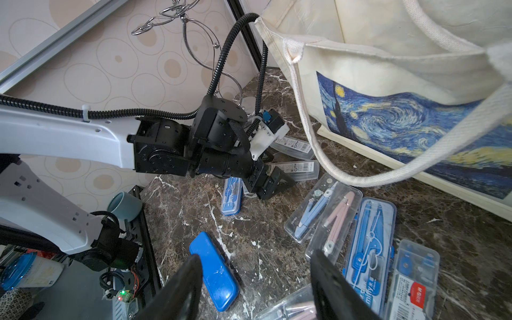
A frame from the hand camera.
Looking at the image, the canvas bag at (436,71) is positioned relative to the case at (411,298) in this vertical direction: up.
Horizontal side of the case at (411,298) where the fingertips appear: left
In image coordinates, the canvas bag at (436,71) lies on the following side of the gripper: right.
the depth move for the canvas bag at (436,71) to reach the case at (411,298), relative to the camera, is farther
